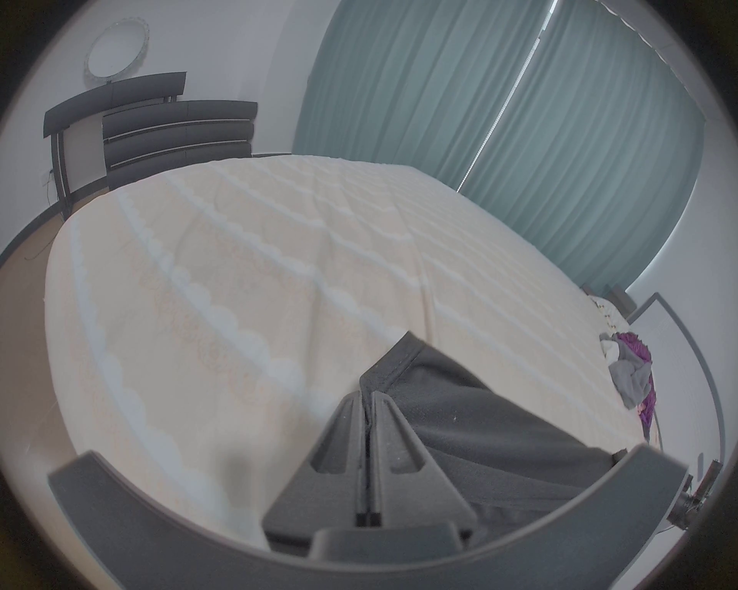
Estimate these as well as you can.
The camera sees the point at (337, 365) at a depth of 12.4 centimeters.
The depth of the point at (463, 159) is 118.2 centimeters.
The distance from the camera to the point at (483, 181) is 118.9 centimeters.
